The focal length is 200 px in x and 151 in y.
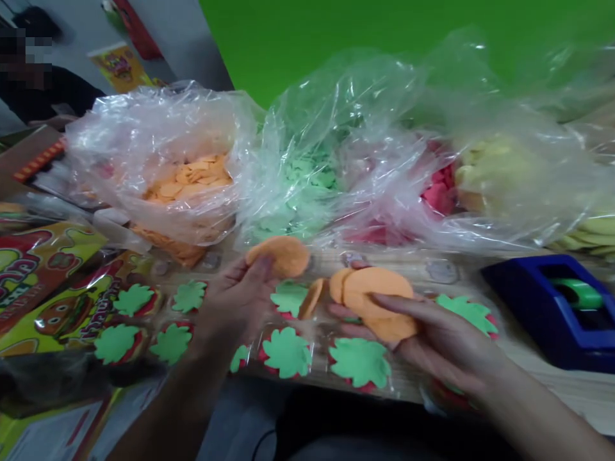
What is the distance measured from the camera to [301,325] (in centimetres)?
29.8

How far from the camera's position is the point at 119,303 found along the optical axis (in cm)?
31.1

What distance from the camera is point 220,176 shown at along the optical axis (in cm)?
42.7

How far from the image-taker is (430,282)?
1.110 feet

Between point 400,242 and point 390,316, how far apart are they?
0.183 metres

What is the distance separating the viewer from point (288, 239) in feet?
0.581

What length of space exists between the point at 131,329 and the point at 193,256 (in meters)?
0.183

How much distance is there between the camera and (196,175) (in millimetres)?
440

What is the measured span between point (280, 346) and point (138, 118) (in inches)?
25.57

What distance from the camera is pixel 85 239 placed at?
251mm

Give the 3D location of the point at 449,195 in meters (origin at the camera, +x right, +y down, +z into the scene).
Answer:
(0.242, -0.080, 0.398)

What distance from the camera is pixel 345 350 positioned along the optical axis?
0.265 metres

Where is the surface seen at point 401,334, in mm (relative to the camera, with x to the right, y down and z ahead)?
(81, 122, 193)

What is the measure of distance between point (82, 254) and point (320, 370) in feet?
1.357

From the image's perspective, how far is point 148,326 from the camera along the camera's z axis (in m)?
0.298

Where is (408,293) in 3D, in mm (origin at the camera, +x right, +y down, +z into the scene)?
(88, 74, 197)
